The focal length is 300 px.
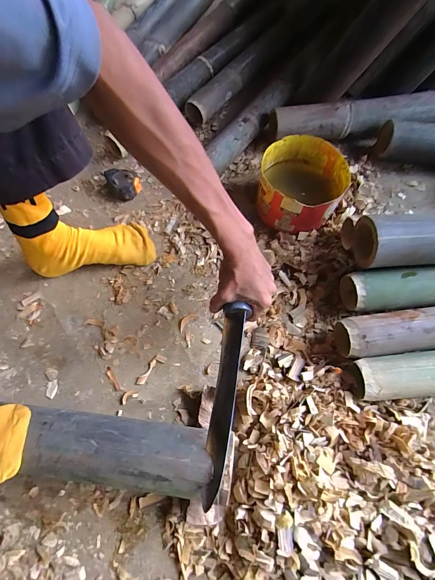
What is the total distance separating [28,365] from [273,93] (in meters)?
0.704

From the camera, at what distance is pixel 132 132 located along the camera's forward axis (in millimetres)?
262

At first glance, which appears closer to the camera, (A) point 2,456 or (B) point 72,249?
(A) point 2,456

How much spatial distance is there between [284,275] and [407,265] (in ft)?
0.610

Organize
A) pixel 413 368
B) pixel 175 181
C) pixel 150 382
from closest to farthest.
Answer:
pixel 175 181 → pixel 413 368 → pixel 150 382

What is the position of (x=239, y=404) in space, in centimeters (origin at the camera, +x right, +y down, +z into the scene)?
(3.4, 17.5, 45.8)

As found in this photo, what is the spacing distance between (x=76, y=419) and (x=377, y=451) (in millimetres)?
403

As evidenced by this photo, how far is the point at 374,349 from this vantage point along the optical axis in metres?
0.428

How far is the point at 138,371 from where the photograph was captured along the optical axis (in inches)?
18.82

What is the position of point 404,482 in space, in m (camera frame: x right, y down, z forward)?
(0.244, 0.251, 0.390)

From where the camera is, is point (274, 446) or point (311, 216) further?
point (311, 216)

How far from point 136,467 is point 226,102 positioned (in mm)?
740

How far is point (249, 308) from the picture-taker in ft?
1.283

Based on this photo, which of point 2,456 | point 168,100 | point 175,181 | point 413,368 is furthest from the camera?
point 413,368

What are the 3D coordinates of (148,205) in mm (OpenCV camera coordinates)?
(-141, -173, 610)

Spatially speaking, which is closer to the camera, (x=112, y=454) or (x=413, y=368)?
(x=112, y=454)

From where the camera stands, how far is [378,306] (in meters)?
0.462

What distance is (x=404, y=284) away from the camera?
1.475 ft

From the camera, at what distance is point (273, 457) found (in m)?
0.399

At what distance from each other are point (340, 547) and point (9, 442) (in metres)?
0.410

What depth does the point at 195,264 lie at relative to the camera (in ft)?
1.812

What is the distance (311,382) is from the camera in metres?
0.436

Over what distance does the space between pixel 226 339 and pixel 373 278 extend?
24.5cm
